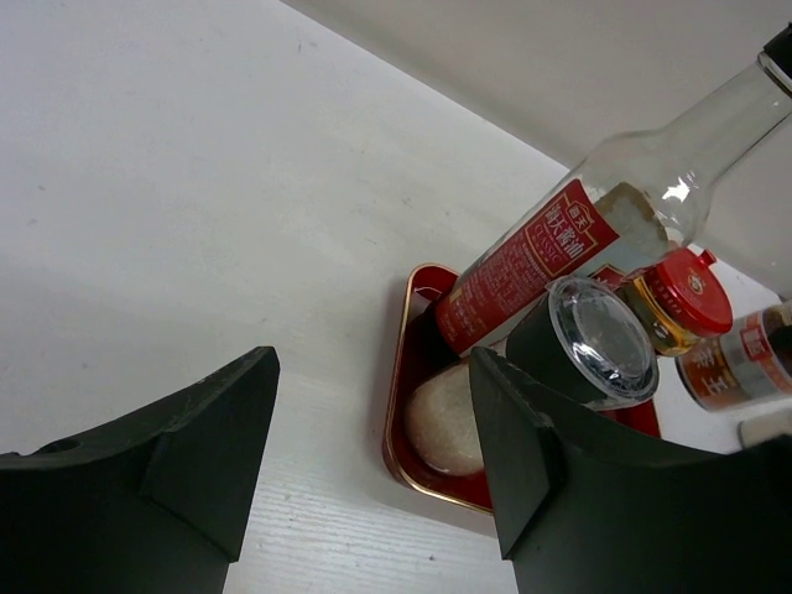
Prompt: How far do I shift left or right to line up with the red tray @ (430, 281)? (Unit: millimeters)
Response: 36mm to the right

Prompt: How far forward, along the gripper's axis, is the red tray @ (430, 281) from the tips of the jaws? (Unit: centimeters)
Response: 15.7cm

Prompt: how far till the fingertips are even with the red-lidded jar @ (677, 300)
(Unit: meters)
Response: 0.083m

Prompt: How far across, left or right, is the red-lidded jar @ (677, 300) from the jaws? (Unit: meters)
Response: 0.161m to the right

